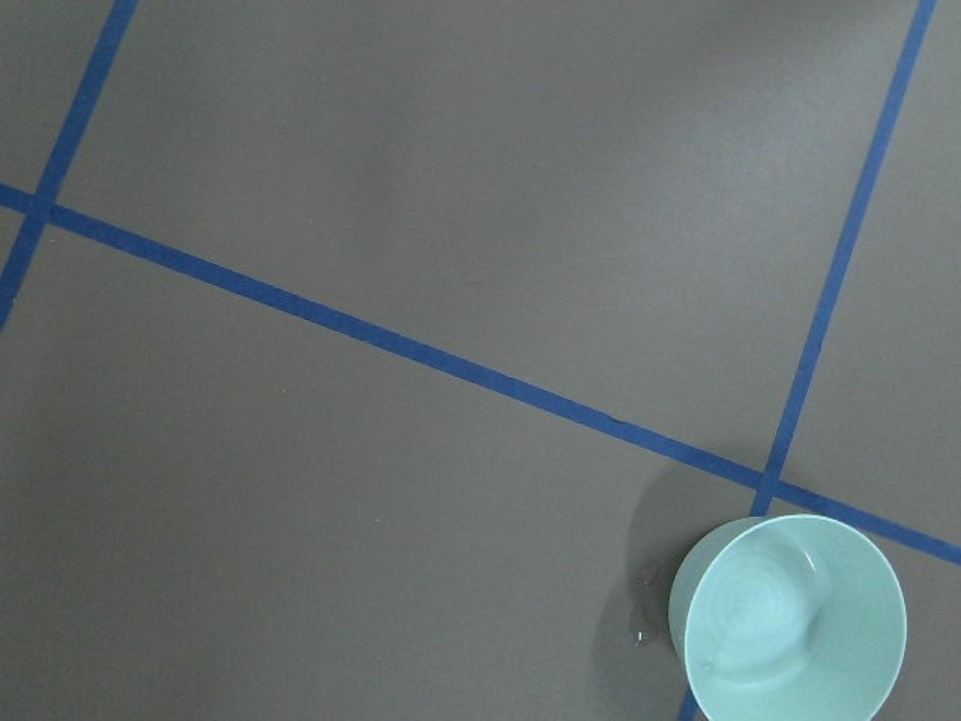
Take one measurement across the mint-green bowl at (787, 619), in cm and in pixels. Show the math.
Real size ≈ 13.3 cm
Opposite edges: (667, 617), (907, 617)
Size in pixels = 907 − 667 = 240 px
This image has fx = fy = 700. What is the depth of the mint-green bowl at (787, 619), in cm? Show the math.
Depth = focal length × real size ÷ size in pixels = 700 × 13.3 ÷ 240 = 38.8 cm
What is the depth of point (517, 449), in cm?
36.5
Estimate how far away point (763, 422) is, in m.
0.38
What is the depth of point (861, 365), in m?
0.39
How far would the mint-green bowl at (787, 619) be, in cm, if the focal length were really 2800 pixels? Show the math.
Depth = focal length × real size ÷ size in pixels = 2800 × 13.3 ÷ 240 = 155.2 cm
